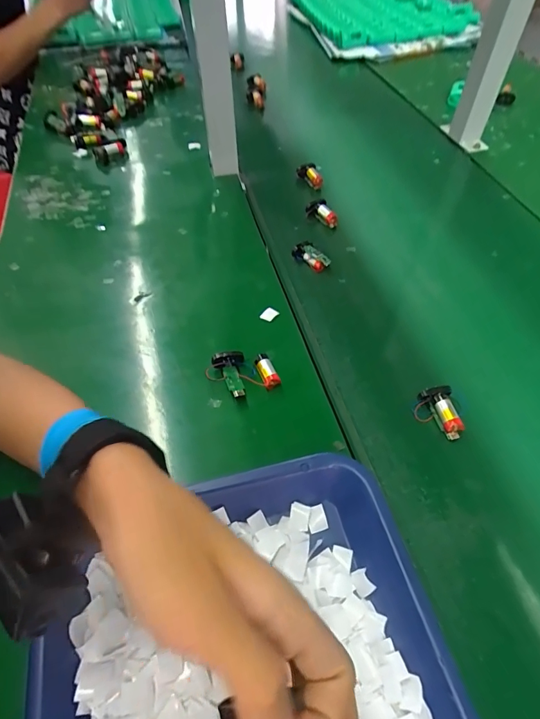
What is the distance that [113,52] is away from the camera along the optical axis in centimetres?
87.2

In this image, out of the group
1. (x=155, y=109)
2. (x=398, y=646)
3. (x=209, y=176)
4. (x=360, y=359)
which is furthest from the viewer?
(x=155, y=109)

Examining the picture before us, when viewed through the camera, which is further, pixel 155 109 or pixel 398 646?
pixel 155 109

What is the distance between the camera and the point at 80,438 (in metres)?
0.212

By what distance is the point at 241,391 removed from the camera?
399 mm

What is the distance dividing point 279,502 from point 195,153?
0.606 meters

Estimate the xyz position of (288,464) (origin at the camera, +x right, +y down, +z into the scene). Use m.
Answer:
(0.015, 0.085, 0.331)

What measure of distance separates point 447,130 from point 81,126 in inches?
25.56

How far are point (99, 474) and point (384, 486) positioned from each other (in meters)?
0.255

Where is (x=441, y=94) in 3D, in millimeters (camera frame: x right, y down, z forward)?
(356, -553, 850)

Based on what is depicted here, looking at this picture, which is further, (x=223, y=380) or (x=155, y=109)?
(x=155, y=109)

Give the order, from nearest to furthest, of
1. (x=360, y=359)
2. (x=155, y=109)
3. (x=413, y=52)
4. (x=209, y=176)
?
1. (x=360, y=359)
2. (x=209, y=176)
3. (x=155, y=109)
4. (x=413, y=52)

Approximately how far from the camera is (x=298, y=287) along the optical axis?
0.518 m

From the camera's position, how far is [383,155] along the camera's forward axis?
29.11 inches

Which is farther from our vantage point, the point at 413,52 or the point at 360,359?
the point at 413,52

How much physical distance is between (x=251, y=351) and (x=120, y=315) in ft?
0.521

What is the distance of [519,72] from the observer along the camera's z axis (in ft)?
2.970

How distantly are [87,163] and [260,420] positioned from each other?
22.31 inches

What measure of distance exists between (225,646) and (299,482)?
0.647 feet

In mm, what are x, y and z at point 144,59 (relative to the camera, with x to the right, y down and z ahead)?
(-269, -647, 880)

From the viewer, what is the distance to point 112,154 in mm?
679

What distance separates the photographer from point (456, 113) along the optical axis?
724 millimetres

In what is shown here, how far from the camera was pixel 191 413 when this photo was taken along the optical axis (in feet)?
1.307
